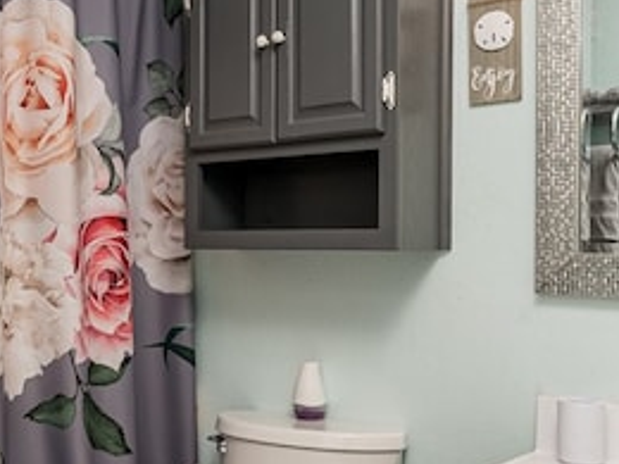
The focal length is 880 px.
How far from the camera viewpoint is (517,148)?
179cm

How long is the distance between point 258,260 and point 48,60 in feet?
2.28

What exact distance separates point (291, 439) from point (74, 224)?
2.21 ft

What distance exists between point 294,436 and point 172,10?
110 centimetres

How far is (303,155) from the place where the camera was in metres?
1.88

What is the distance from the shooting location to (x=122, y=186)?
6.79 feet

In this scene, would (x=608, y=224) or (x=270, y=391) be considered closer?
(x=608, y=224)

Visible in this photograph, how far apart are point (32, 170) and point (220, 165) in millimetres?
457

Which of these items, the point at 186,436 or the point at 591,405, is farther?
the point at 186,436

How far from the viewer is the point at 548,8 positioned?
1.74m

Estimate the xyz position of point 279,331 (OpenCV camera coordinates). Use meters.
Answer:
(-0.08, 0.24, 2.13)

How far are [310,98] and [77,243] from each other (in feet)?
2.07

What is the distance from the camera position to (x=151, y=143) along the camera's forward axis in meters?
2.14

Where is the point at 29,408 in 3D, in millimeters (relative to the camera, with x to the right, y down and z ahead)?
(-610, 384, 1859)

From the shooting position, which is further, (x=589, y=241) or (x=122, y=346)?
(x=122, y=346)

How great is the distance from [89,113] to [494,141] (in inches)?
35.6

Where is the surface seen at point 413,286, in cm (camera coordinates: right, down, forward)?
(22, 12, 193)

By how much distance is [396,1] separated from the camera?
1733 millimetres

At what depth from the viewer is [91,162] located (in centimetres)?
200

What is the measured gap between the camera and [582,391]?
67.3 inches

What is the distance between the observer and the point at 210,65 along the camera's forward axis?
198 cm
